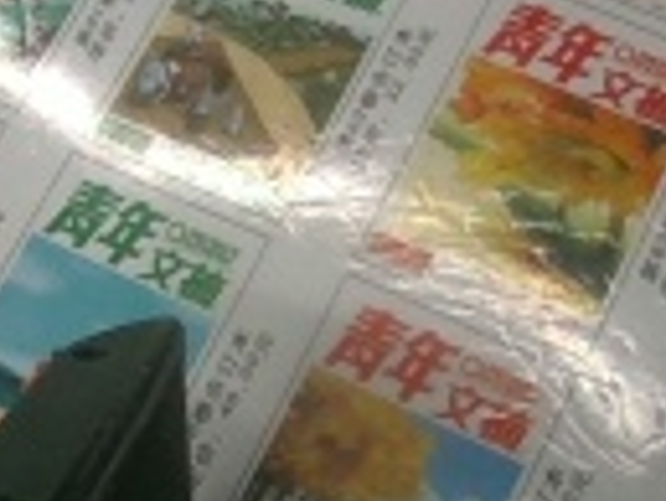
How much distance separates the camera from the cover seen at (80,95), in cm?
roughly 11.6 centimetres
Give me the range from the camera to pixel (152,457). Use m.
roughly 0.082 metres
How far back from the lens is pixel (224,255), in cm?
roughly 10.4 centimetres
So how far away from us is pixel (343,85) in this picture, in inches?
roughly 4.2 inches
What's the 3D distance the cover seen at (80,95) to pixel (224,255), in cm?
roughly 2.5 centimetres
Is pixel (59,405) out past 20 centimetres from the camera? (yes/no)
no
